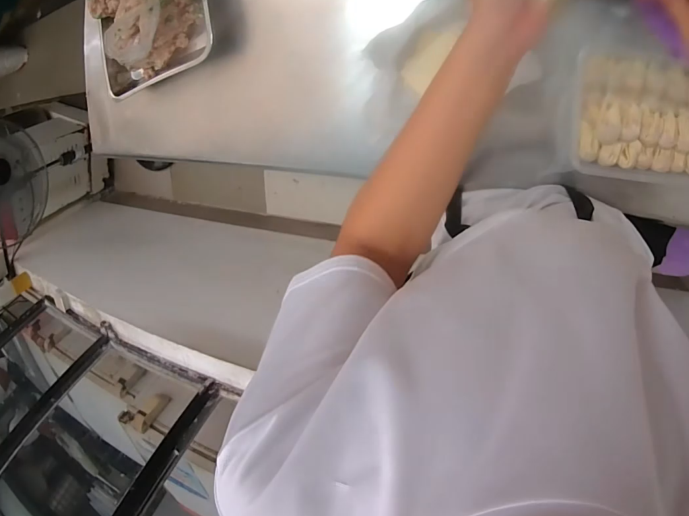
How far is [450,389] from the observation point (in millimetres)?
207

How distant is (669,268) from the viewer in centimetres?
97.5

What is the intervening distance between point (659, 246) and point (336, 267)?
0.51 m

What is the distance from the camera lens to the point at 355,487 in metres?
0.19

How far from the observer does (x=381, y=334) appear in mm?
246

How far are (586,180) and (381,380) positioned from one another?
1.524ft

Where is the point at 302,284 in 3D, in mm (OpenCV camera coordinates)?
(-36, 23, 348)

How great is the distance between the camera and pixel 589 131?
1.351ft

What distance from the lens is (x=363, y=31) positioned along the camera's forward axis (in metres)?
0.50

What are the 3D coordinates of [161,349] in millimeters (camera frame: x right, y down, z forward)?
(-570, 274, 1126)

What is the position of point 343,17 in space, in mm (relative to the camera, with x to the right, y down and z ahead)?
(-19, -339, 509)

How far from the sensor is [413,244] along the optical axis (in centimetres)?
37.7

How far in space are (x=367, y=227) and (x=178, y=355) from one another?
3.174ft

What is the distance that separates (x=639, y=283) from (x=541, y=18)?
9.81 inches

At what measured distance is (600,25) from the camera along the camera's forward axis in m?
0.37

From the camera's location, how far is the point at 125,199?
217.4 centimetres
